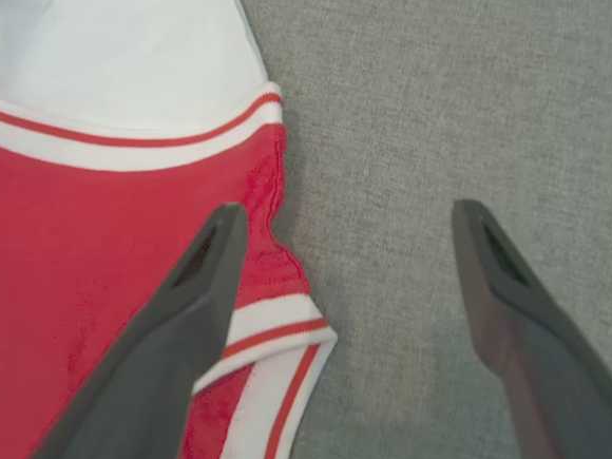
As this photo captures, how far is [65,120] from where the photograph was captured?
0.698 ft

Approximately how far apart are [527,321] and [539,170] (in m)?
0.120

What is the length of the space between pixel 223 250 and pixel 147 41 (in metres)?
0.155

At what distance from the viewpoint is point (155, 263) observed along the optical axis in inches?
7.72

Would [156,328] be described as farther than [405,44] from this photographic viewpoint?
No

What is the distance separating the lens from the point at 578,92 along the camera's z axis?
18.4 centimetres

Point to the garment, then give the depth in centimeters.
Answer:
[23, 217], 20.9 centimeters

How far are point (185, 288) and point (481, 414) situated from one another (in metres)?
0.124

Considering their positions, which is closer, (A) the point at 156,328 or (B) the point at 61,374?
(A) the point at 156,328

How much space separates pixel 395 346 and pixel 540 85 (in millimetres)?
109

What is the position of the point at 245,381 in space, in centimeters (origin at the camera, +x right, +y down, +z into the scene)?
(-2.0, 5.1, 18.2)

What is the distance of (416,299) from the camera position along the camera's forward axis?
18.0cm

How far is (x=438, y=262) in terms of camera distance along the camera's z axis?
7.12 inches

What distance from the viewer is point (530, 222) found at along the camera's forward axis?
0.585 feet

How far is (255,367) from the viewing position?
0.182m

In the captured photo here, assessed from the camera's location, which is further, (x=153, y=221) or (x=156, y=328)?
(x=153, y=221)

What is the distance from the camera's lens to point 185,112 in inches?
8.11

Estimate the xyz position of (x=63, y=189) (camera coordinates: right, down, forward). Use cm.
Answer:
(-9.6, -1.6, 20.9)
